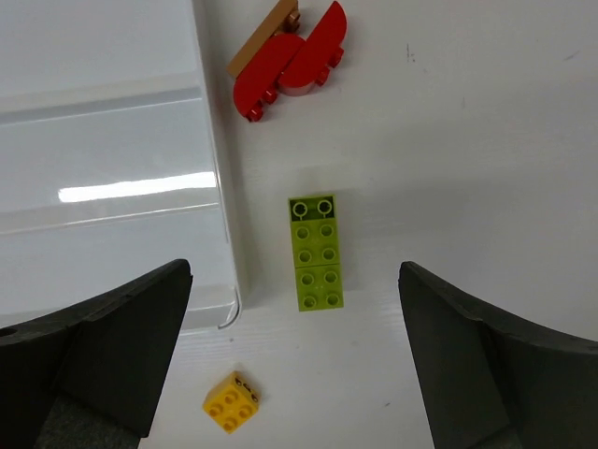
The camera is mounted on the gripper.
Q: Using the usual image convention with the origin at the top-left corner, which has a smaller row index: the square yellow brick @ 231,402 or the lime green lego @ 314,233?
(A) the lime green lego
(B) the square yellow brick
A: A
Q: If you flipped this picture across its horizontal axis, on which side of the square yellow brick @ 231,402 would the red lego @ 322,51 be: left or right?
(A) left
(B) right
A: B
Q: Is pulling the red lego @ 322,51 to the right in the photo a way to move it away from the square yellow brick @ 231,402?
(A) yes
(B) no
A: A
